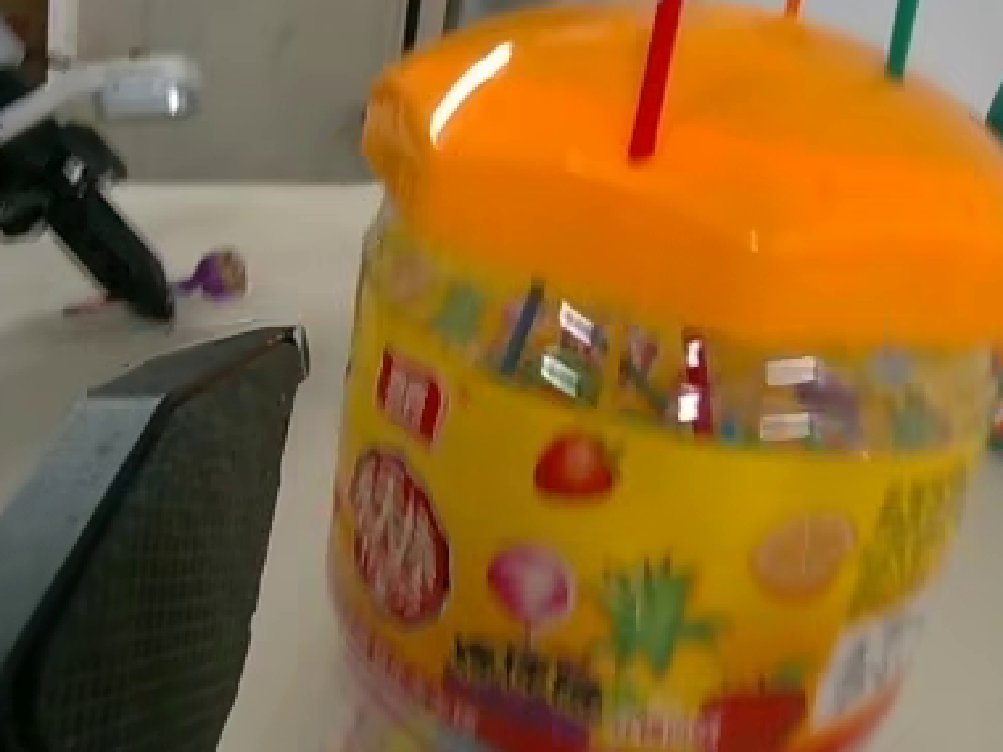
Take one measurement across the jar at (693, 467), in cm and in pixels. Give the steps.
Actual size ~ 12.2 cm
Endpoints: (342, 436), (968, 492)
Size in the image = sqrt((968 - 342)**2 + (492 - 436)**2) = 628 px
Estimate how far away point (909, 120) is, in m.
0.184
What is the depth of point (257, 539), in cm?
9.0
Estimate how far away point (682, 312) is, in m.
0.161
